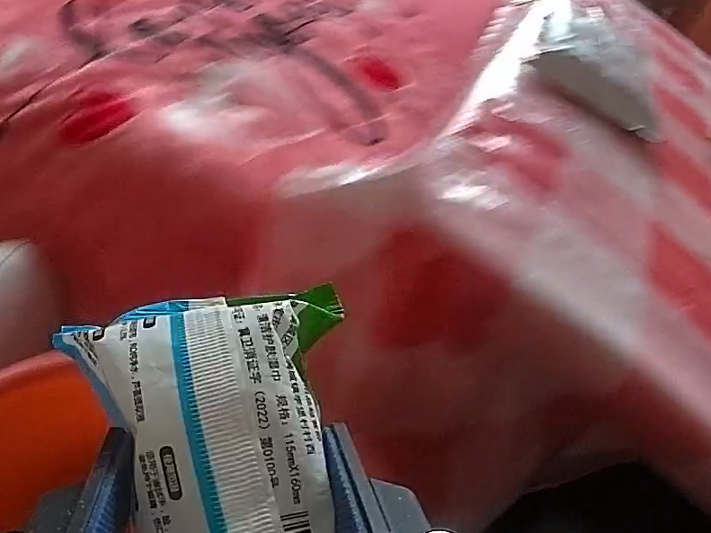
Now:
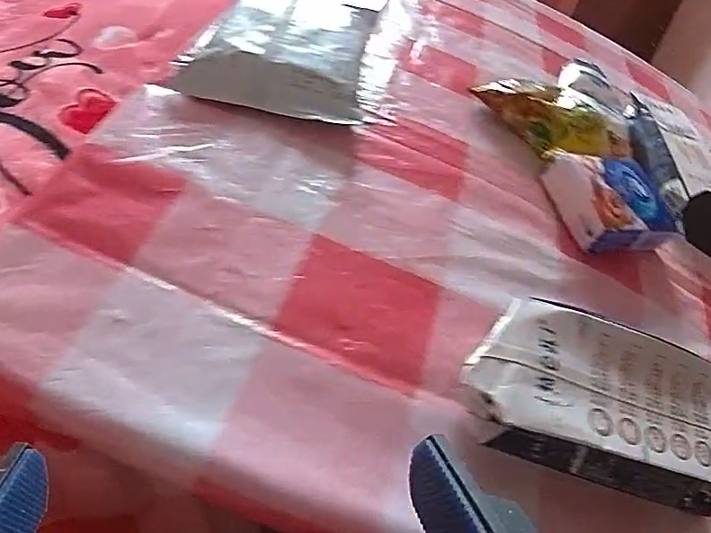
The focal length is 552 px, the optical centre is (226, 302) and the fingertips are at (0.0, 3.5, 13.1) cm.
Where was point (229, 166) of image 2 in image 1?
[590, 146]
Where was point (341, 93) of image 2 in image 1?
[646, 114]
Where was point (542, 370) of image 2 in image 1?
out of view
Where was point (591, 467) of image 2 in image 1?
out of view
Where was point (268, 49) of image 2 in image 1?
[601, 61]
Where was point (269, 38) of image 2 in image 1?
[599, 52]
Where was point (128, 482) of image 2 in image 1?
[487, 395]
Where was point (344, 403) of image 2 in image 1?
[689, 346]
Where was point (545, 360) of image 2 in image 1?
out of view
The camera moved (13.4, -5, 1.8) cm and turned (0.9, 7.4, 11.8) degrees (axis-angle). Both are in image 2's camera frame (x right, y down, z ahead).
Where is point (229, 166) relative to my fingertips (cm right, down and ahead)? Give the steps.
In image 1: (590, 146)
Lens distortion: too large to triangulate
Depth ≈ 23.7 cm
Right of the camera = (x − centre x) × depth / focal length = (229 − 226) × 23.7 / 552 = 0.1 cm
Down from the camera = (y − centre y) × depth / focal length = (166 − 302) × 23.7 / 552 = -5.8 cm
Offset = (right, down, depth) − fingertips = (0.1, -5.8, 23.7) − (0.0, 3.5, 13.1) = (0.1, -9.3, 10.6) cm
Between the fingers? no
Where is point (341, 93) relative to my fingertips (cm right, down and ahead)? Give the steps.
In image 1: (646, 114)
Lens distortion: too large to triangulate
Depth ≈ 25.8 cm
Right of the camera ≈ 5.7 cm
Down from the camera ≈ -10.4 cm
Offset = (right, down, depth) − fingertips = (5.7, -10.4, 25.8) − (0.0, 3.5, 13.1) = (5.7, -13.9, 12.7) cm
Between the fingers? no
